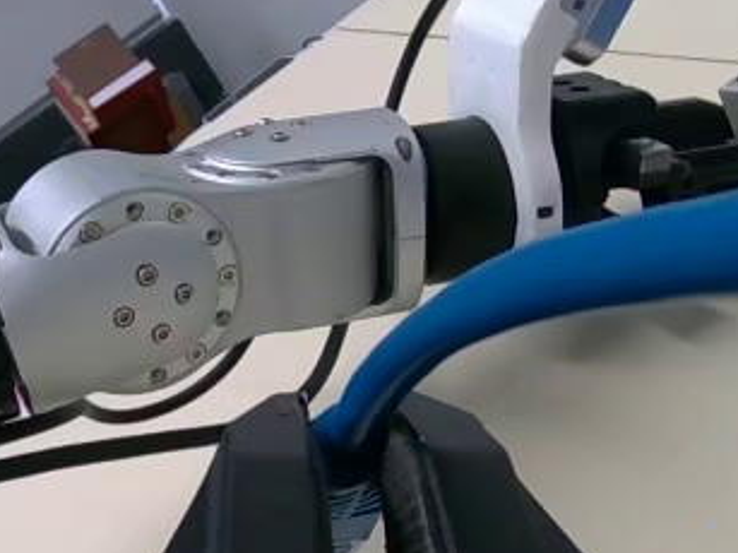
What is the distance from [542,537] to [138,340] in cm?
17.4

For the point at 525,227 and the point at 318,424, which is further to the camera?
the point at 525,227

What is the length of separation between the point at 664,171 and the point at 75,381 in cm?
16.3

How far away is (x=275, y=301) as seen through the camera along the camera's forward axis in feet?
0.825

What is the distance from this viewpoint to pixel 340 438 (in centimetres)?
8.9

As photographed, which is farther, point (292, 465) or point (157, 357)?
point (157, 357)

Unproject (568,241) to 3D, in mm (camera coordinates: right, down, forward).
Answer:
(13, -2, 67)

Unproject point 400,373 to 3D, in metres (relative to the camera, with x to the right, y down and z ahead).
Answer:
(0.003, 0.008, 0.082)

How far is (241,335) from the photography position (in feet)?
0.823

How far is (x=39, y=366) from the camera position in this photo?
22.0 centimetres

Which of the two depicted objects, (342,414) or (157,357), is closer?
(342,414)

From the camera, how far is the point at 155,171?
0.771ft

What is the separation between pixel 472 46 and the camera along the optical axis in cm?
26.4

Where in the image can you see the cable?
(691,253)

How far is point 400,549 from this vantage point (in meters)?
0.077

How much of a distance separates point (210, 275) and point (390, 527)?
0.161 meters

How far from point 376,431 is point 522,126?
0.580 ft

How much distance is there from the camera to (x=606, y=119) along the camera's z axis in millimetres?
271
